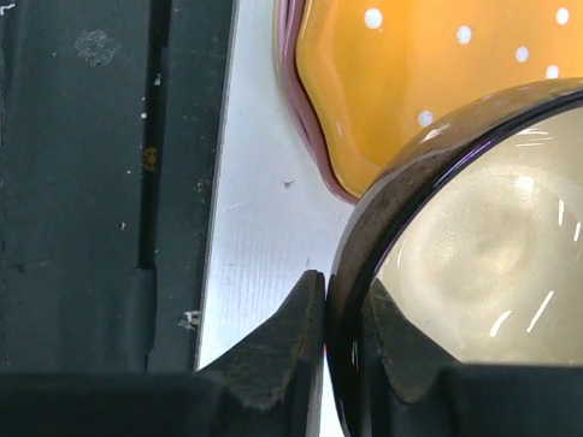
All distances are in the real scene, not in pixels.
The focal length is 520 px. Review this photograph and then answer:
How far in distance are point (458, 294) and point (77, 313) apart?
20.4 centimetres

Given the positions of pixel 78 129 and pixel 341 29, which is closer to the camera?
pixel 341 29

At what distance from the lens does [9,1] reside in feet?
0.756

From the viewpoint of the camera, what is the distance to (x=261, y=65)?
0.263 meters

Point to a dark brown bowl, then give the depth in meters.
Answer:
(579, 246), 0.171 meters

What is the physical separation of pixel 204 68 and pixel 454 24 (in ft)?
0.395

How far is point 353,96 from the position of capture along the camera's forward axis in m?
0.222

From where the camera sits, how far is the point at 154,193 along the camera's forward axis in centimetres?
27.7

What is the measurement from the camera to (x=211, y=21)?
0.254 metres

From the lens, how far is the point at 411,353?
8.7 centimetres

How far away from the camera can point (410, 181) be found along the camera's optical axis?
0.366 ft

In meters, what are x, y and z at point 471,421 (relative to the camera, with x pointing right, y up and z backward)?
(0.012, -0.013, -0.032)

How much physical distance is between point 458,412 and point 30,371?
1.007 ft

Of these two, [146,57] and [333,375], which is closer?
[333,375]

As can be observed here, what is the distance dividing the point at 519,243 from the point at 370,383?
4.52 inches

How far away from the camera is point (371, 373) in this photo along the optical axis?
0.279ft

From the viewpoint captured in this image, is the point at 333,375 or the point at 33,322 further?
the point at 33,322

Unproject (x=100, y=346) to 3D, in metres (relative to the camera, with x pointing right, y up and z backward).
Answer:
(-0.104, -0.070, -0.299)
